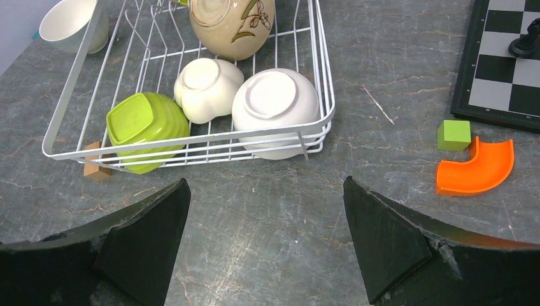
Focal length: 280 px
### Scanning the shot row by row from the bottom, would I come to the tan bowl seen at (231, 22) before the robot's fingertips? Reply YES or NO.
NO.

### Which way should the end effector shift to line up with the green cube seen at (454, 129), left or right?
Right, that's it.

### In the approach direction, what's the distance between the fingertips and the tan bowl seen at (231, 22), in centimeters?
Something like 25.1 centimeters.

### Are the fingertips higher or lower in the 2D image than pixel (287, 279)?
The fingertips are higher in the 2D image.

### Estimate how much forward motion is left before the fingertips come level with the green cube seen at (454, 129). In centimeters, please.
11.9 centimeters or so.

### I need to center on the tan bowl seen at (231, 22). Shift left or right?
It's left for the tan bowl seen at (231, 22).

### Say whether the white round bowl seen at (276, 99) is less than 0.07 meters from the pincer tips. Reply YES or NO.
NO

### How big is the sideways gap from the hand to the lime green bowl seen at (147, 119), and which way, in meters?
Something like 0.144 meters to the left.

